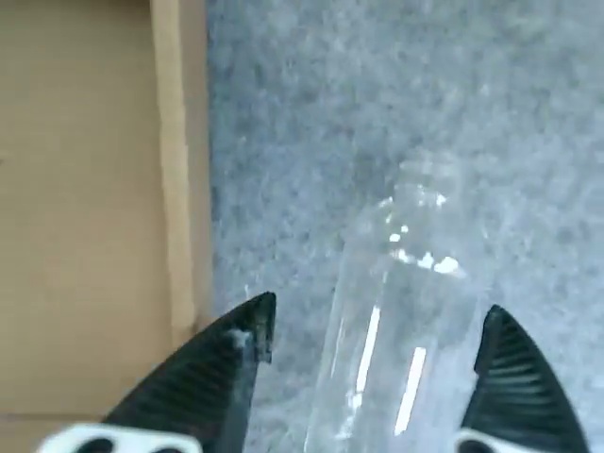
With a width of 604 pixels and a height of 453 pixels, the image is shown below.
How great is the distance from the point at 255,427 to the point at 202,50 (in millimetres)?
133

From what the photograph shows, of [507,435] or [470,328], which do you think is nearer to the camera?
[507,435]

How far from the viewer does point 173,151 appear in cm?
9.8

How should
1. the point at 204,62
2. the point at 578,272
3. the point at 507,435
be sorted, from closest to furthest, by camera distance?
the point at 507,435, the point at 204,62, the point at 578,272

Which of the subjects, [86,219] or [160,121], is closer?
[160,121]

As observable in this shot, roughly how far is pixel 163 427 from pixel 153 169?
0.278 ft

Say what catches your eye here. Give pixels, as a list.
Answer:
- clear bottle (415, 245)

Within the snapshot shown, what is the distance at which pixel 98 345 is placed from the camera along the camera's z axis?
0.497 feet

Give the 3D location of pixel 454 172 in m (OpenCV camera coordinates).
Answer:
(0.047, -0.018, 0.143)

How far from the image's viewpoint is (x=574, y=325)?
0.512 feet

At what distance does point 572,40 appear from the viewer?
0.441 feet

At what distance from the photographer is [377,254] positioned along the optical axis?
0.15 metres

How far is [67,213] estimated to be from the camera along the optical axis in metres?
0.14

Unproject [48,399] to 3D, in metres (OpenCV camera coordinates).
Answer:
(-0.097, 0.063, 0.156)

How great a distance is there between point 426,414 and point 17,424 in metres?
0.15

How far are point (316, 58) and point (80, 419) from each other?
0.15 m

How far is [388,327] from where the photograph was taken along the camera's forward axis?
6.06 inches

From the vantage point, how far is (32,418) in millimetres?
155
